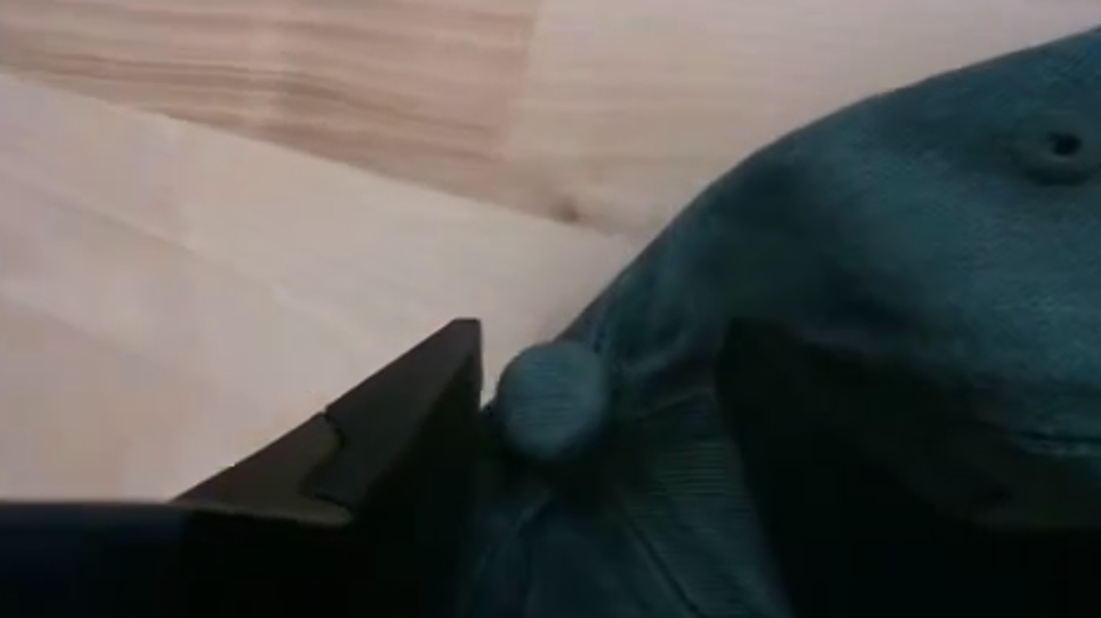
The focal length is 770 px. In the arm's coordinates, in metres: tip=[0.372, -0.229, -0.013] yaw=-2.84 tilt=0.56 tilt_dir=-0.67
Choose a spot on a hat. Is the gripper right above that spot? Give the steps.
Hat: pixel (941, 344)
Spot straight below the gripper: (615, 352)
Gap right in the picture ≈ 0.041 m
Gap up in the picture ≈ 0.002 m
Picture right, in the arm's axes = (cos(yaw), sin(yaw)) = (cos(-2.84), sin(-2.84)) = (-0.955, -0.297)
Picture up, in the arm's axes = (-sin(yaw), cos(yaw)) = (0.297, -0.955)
Move = gap right × picture right + gap up × picture up = 0.041 × (-0.955, -0.297) + 0.002 × (0.297, -0.955) = (-0.039, -0.014) m
Goal = tip + move = (0.372, -0.229) + (-0.039, -0.014) = (0.333, -0.243) m
Length of the move = √((-0.039)² + (-0.014)²) = 0.041 m
Lined up (within 0.02 m)? 0.041 ≥ 0.02, so no
